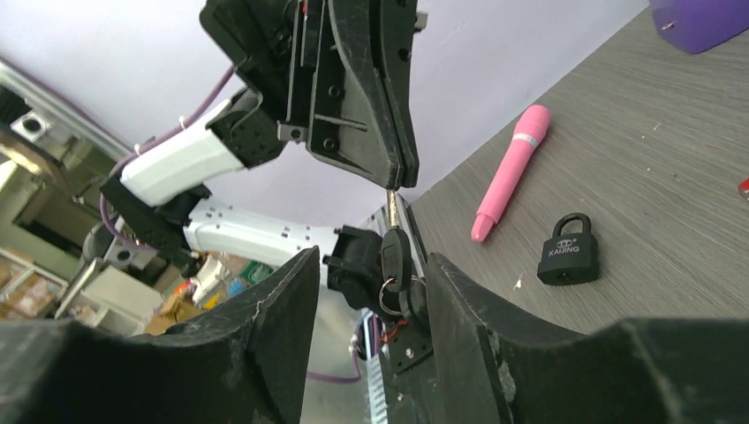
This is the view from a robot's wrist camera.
How much approach distance remains between the fingertips and the padlock at pixel (568,265)?
=> Around 12.0 cm forward.
Test item: indicate whether the padlock at pixel (568,265) is located left or right of the gripper.
=> It's right for the padlock at pixel (568,265).
